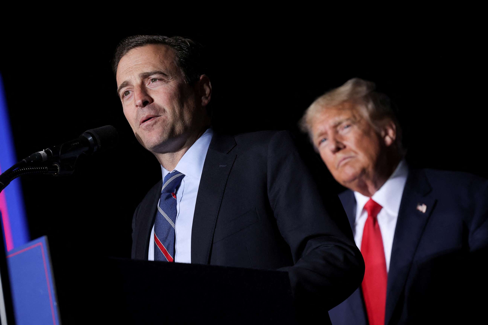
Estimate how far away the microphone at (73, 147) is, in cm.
275.9
